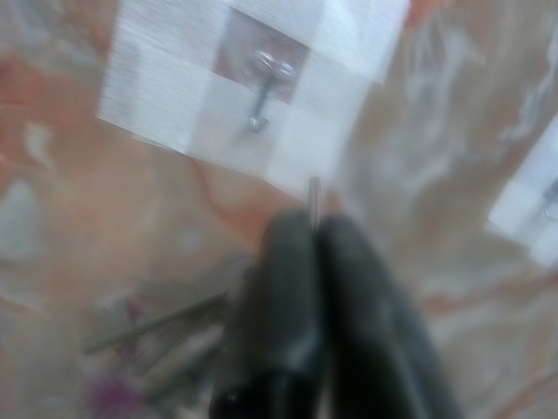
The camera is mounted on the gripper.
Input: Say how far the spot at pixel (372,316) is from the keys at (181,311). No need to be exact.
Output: roughly 5 inches
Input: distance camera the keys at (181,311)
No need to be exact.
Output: roughly 7 inches
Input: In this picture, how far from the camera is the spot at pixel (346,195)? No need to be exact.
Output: roughly 7 inches
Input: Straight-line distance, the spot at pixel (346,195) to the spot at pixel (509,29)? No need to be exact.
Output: roughly 4 inches
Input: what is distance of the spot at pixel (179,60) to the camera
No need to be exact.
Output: roughly 5 inches
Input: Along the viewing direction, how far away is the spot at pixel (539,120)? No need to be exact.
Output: roughly 8 inches
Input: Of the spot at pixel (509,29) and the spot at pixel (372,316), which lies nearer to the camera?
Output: the spot at pixel (372,316)
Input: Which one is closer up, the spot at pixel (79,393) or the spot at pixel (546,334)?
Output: the spot at pixel (79,393)
